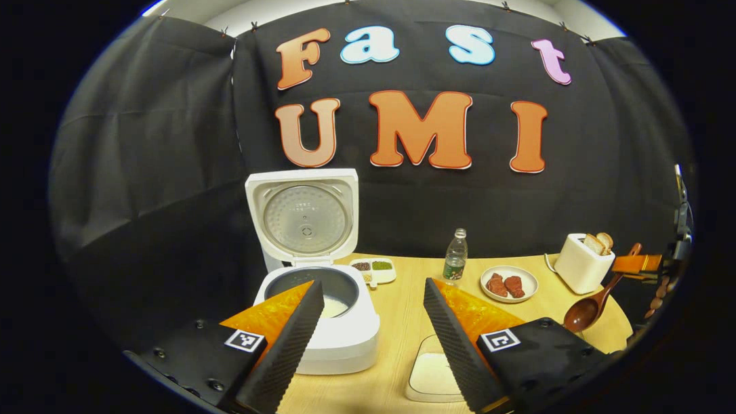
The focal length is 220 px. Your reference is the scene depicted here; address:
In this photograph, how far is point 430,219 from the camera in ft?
2.622

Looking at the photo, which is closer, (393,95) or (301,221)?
(301,221)

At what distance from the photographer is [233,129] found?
89.6 centimetres

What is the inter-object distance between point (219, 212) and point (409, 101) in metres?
0.931

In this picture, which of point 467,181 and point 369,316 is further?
point 467,181

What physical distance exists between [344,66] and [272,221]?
2.393 feet

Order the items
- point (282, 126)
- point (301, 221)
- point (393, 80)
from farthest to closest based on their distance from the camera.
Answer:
point (282, 126) → point (393, 80) → point (301, 221)

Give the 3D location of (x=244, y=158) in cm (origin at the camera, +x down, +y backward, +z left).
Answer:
(-28.6, -99.0, 65.8)

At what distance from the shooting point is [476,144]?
650 mm

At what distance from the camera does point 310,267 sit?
0.529 m

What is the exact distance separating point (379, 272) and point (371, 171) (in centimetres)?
42.5

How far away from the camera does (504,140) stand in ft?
1.994

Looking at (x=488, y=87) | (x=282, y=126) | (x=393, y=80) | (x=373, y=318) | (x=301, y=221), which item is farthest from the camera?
(x=282, y=126)

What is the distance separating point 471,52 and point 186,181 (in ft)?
3.915

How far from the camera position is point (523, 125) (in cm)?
55.6

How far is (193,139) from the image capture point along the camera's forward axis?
2.066 ft

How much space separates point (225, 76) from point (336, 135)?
0.795m

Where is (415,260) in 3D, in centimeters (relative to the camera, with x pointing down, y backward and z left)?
(24.2, -82.1, -18.5)

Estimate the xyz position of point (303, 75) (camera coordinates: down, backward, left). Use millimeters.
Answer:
(-657, -764, 291)

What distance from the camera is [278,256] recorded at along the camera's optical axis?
0.517 meters

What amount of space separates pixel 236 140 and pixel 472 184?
1.114 m

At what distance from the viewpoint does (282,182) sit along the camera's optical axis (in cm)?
42.5

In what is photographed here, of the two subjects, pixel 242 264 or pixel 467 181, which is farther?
pixel 242 264
